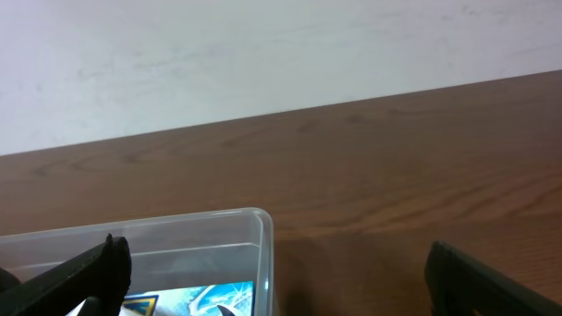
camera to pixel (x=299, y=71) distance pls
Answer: 55.9 centimetres
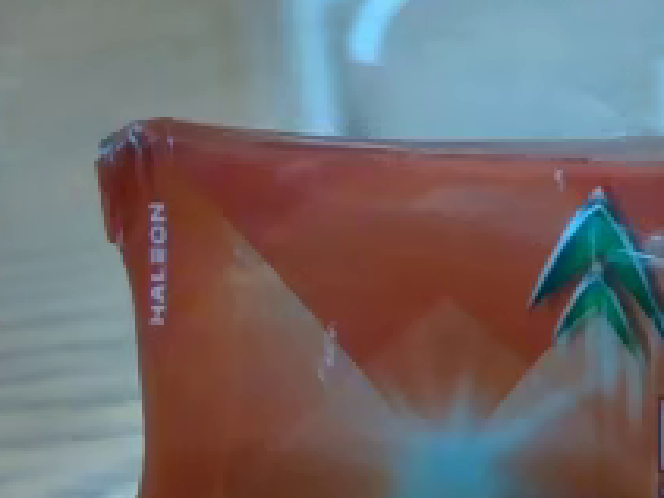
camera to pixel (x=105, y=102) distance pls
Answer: 28.1 centimetres
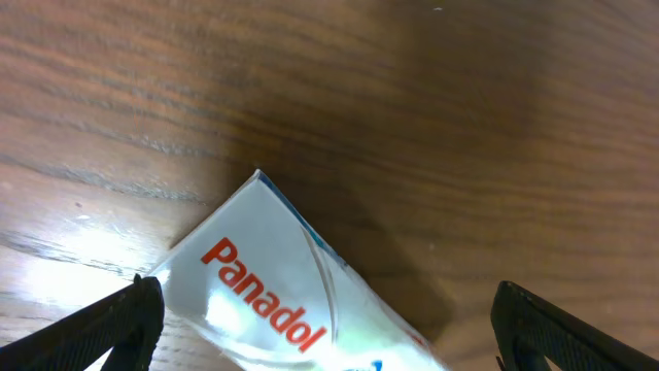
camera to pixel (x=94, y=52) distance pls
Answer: 11.4 centimetres
